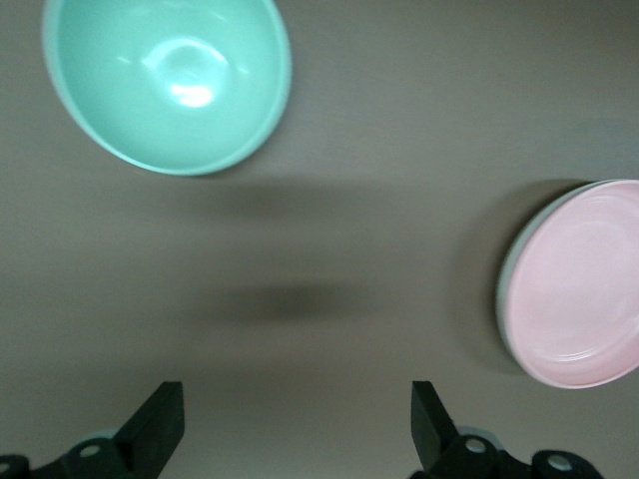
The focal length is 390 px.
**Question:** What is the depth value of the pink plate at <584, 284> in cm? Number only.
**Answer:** 36.5

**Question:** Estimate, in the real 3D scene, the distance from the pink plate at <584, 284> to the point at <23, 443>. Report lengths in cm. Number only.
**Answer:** 52.3

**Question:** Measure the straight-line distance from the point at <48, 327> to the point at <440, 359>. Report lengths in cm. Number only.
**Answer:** 34.5

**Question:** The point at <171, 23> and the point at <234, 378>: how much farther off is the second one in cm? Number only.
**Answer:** 8.3

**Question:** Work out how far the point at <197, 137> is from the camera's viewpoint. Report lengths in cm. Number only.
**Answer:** 28.4

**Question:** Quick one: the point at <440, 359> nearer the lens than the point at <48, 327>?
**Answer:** nope

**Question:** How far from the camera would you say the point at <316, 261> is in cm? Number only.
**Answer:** 33.1

